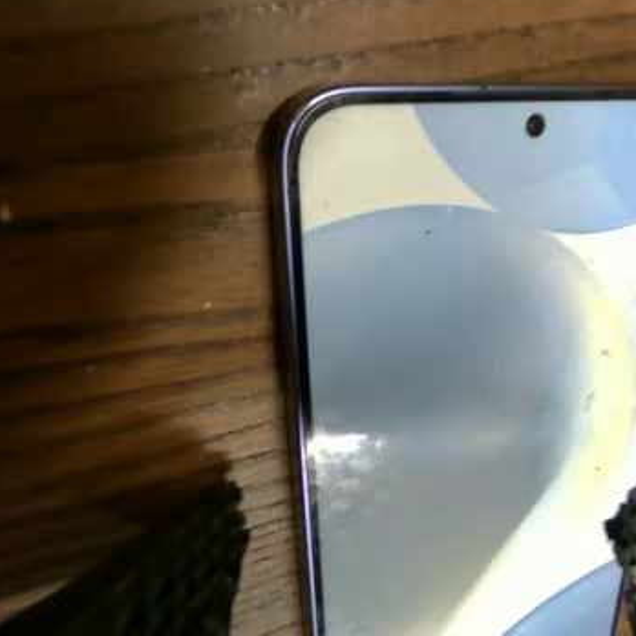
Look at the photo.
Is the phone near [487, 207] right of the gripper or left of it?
Right!
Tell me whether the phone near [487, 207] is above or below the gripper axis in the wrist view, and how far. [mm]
Jog 46mm up.
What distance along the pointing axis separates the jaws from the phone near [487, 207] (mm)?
20mm or so.
